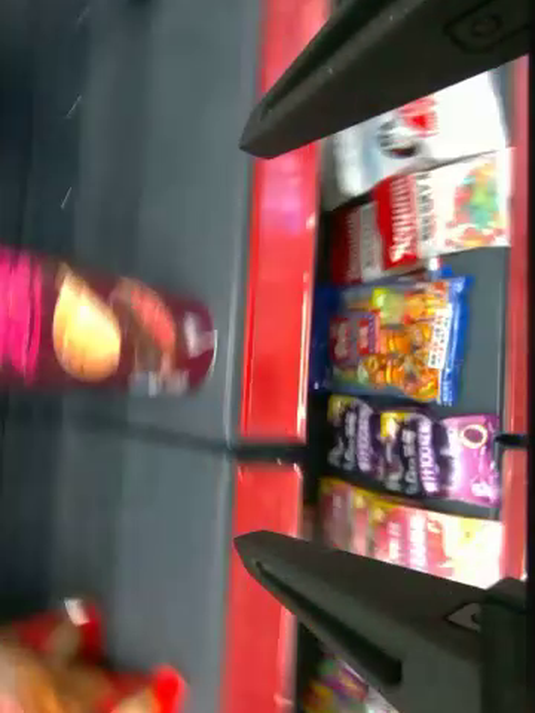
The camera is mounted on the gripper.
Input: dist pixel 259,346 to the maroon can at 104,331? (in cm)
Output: Straight line: 8.8 cm.
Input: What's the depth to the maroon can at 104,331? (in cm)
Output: About 26.8 cm from the camera.
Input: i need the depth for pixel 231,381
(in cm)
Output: Around 29.8 cm.
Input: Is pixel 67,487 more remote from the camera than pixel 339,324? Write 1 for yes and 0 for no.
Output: 0
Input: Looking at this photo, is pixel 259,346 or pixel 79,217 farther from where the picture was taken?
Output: The farther one is pixel 79,217.
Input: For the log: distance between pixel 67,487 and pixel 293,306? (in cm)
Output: Best guess: 32.7 cm.
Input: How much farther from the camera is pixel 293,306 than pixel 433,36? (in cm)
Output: About 21.8 cm.
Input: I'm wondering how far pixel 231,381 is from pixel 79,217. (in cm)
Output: My estimate is 32.8 cm.
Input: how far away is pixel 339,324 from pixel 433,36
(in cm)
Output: Close to 63.7 cm.
